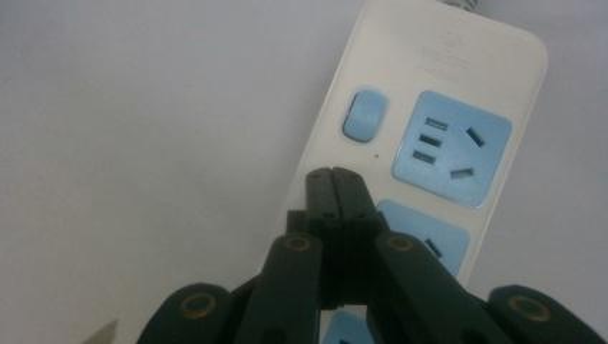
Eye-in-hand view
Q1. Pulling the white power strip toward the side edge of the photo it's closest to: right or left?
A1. right

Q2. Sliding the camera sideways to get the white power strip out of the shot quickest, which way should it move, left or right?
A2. left

